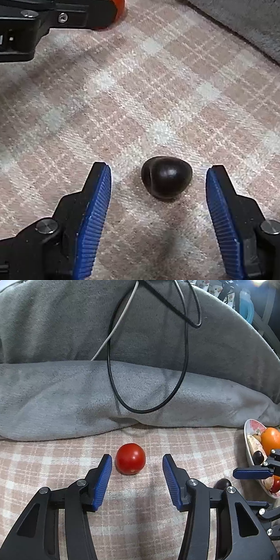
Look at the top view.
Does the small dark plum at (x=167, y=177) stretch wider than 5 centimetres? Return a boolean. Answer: false
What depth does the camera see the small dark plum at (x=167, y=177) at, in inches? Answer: 5 inches
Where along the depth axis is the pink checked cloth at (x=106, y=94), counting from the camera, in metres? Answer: 0.17 metres
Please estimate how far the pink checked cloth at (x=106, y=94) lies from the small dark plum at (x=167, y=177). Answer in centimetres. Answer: 7 centimetres
